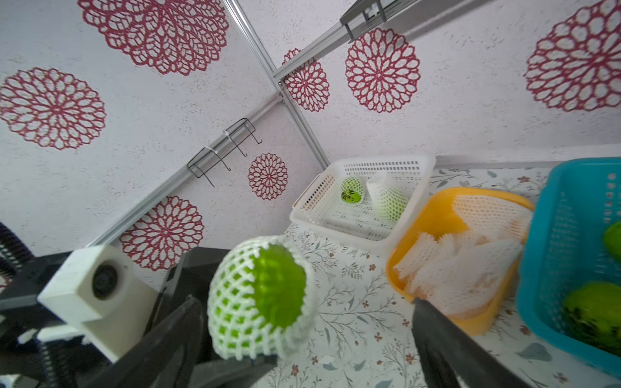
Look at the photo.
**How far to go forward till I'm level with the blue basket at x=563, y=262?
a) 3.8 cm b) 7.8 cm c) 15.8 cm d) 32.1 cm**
c

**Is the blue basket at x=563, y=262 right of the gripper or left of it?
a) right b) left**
a

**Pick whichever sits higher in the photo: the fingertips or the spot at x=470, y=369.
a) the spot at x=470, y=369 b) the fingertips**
b

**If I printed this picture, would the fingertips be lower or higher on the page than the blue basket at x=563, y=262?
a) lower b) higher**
a

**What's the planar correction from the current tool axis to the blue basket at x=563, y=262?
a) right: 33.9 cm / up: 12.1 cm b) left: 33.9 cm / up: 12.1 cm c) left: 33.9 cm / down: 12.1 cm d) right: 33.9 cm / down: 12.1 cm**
d

